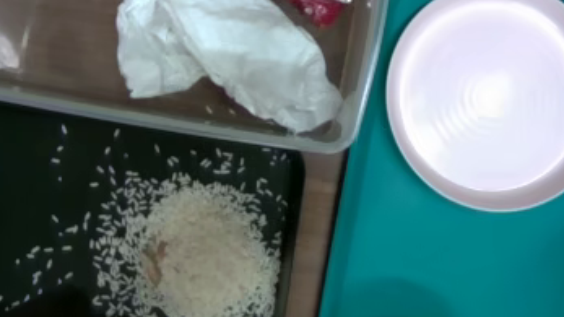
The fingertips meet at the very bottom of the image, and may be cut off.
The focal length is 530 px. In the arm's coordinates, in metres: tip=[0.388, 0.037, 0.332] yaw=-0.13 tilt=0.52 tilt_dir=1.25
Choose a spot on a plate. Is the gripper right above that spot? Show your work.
Plate: pixel (498, 72)
Where the gripper would land: (305, 189)
Gap right in the image ~ 0.159 m
Gap up in the image ~ 0.100 m
Image right, in the arm's axes = (cos(yaw), sin(yaw)) = (cos(-0.13), sin(-0.13)) = (0.992, -0.130)
Image up, in the arm's axes = (-sin(yaw), cos(yaw)) = (0.130, 0.992)
Move = gap right * image right + gap up * image up = 0.159 * (0.992, -0.130) + 0.100 * (0.130, 0.992) = (0.171, 0.079) m
Goal = tip + move = (0.388, 0.037) + (0.171, 0.079) = (0.559, 0.116) m
Distance to move = sqrt(0.171**2 + 0.079**2) = 0.188 m
Lined up (within 0.02 m)? 0.188 >= 0.02, so no
